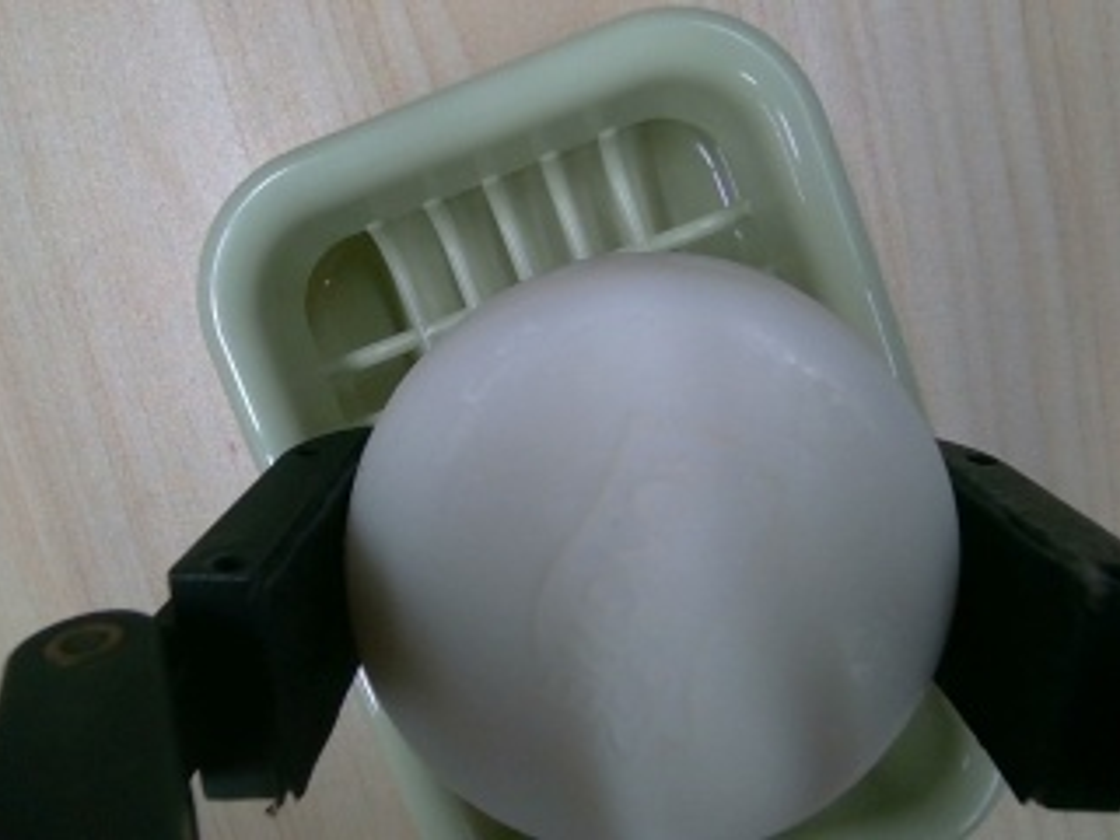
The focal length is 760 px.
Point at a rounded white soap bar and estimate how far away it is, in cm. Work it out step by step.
Pixel: (652, 572)
Opposite edges: (351, 547), (957, 547)
Apparent span = 957 − 351 = 606 px
Real span ≈ 6.0 cm
Distance from the camera = focal length × real span ÷ apparent span = 760 × 6.0 ÷ 606 = 7.5 cm
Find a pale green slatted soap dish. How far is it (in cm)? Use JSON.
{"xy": [404, 239], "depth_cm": 11.2}
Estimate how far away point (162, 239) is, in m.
0.13
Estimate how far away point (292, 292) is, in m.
0.10
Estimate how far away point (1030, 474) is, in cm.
13.2
